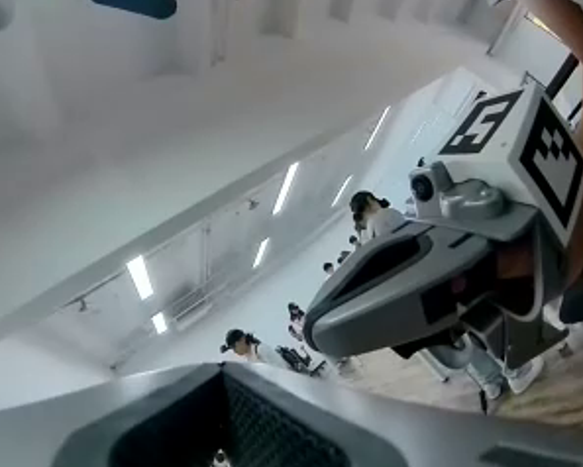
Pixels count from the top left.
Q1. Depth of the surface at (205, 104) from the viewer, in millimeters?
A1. 2230 millimeters

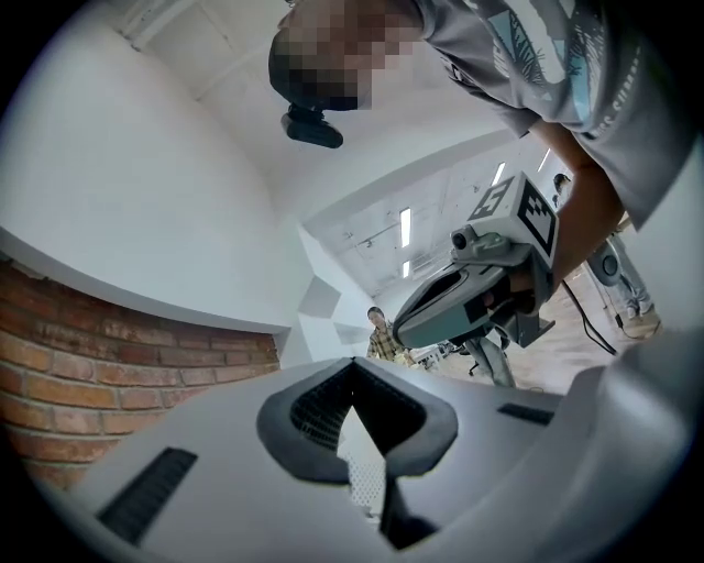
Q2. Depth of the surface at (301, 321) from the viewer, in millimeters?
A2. 808 millimeters

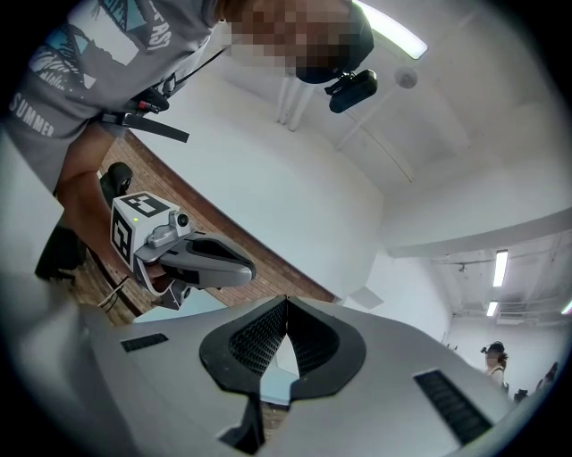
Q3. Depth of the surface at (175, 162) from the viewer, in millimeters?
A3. 1059 millimeters

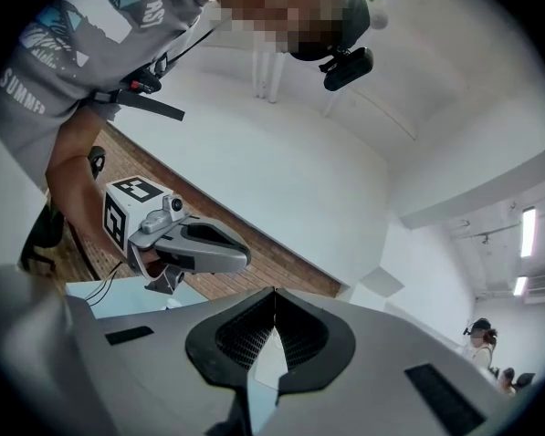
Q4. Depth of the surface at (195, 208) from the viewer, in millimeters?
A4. 1093 millimeters

